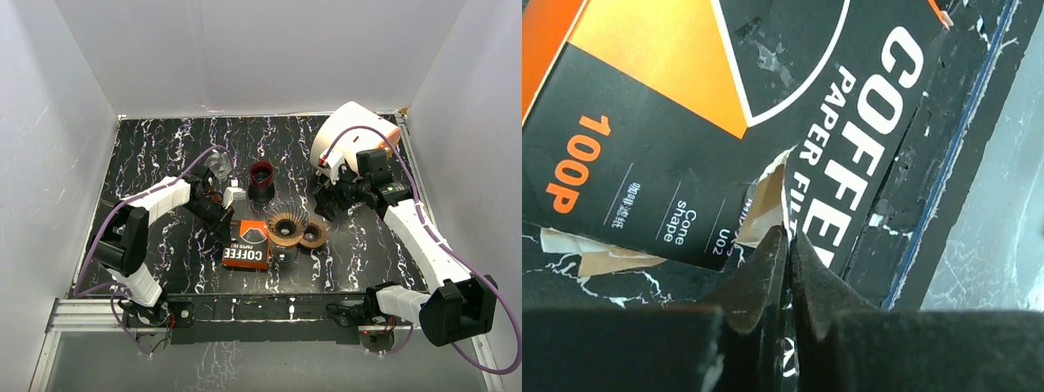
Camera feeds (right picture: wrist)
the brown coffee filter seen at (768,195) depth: 14.6 centimetres
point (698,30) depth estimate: 11.3 centimetres
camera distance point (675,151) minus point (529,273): -3.4 centimetres
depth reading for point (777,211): 14.7 centimetres
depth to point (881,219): 29.6 centimetres
